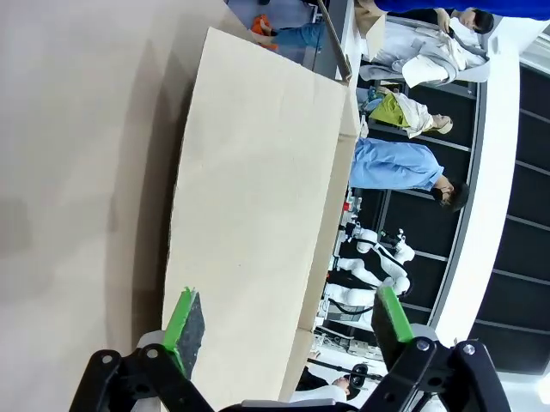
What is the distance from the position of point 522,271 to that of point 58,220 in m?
5.765

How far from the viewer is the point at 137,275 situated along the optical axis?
7.69 inches

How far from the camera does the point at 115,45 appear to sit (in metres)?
0.131

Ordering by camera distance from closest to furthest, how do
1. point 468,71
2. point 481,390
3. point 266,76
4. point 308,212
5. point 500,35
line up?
point 481,390 → point 266,76 → point 308,212 → point 468,71 → point 500,35

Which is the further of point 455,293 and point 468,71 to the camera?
point 455,293

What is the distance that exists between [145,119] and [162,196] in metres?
0.057

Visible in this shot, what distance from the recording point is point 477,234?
13.266 feet

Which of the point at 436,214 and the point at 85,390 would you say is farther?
the point at 436,214

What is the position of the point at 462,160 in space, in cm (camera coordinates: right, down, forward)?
(294.6, -79.6, 423.0)

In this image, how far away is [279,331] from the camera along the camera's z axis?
252 millimetres

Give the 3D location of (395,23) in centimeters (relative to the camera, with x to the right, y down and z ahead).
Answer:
(82.6, -128.1, 174.9)

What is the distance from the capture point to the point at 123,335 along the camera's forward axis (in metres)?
0.188

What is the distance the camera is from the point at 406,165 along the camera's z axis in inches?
80.25

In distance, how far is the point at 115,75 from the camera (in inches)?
5.45

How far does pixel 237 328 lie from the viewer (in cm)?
22.5

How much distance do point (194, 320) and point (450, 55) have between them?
217.5cm

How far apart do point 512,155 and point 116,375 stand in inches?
209.06

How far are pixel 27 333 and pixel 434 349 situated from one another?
0.181 m

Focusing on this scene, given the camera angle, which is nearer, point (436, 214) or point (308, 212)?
point (308, 212)

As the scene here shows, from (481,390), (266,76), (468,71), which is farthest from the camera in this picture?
(468,71)

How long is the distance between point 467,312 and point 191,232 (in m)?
5.313

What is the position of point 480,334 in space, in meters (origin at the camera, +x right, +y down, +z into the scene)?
(3.500, 2.101, 4.182)

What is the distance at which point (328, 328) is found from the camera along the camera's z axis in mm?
4701
